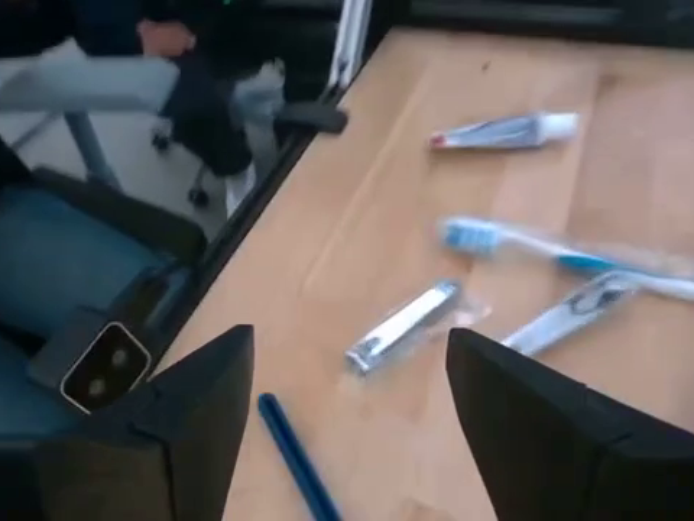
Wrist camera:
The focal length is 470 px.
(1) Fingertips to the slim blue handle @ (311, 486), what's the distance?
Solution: 13.5 centimetres
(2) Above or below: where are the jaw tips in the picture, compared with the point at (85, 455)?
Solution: above
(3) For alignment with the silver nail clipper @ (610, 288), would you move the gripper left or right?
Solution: right
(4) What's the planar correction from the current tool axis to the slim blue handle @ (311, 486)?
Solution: left 1.2 centimetres / down 11.5 centimetres
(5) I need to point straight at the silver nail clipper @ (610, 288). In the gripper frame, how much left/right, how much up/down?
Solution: right 14.5 centimetres / down 4.3 centimetres
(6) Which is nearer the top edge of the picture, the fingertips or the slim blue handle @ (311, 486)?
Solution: the fingertips
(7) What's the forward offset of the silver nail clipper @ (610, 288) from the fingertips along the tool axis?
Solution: 13.1 centimetres
